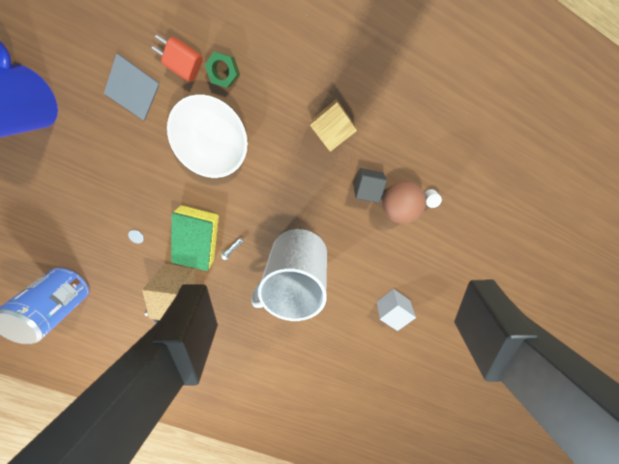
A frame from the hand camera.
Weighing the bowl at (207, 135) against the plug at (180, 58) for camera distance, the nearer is the plug.
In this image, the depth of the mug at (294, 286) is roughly 18.2 inches.
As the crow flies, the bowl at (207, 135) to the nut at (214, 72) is 3.0 inches.
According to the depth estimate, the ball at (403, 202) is 14.1 inches from the camera.
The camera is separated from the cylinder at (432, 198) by 15.3 inches.
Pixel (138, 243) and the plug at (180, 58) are 11.7 inches apart.
